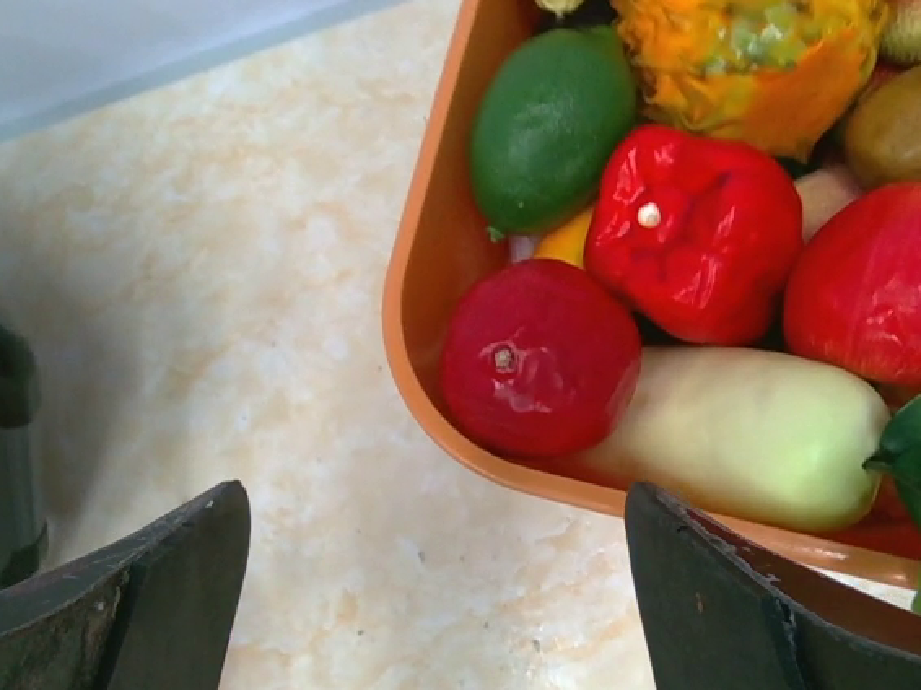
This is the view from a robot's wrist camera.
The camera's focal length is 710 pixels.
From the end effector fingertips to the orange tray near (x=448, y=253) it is 0.170 metres.
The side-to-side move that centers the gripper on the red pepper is 0.086 metres to the right.
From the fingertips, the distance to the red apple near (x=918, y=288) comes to 0.174 metres.
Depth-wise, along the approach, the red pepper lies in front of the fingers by 0.115 metres.
